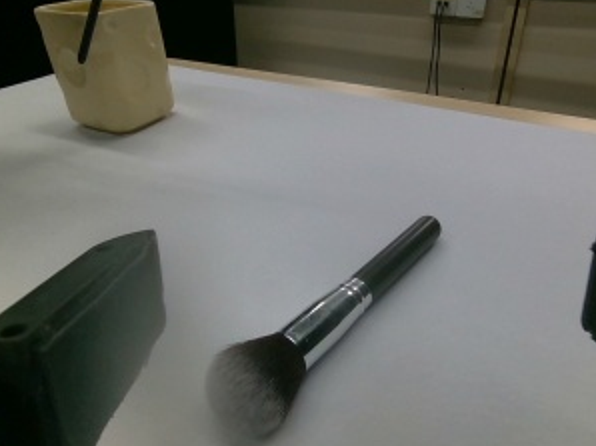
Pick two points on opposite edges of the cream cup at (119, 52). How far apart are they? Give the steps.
Actual span ~ 10.3 cm
Opposite edges: (54, 74), (162, 38)
Apparent span = sqrt((162 - 54)**2 + (74 - 38)**2) = 114 px
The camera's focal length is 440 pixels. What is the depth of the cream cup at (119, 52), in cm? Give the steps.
Distance from the camera = focal length * actual span / apparent span = 440 * 10.3 / 114 = 39.8 cm
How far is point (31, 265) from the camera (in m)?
0.26
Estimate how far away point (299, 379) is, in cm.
17.8
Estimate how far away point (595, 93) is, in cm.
135.5
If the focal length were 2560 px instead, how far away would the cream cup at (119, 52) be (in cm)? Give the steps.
Distance from the camera = focal length * actual span / apparent span = 2560 * 10.3 / 114 = 231.3 cm
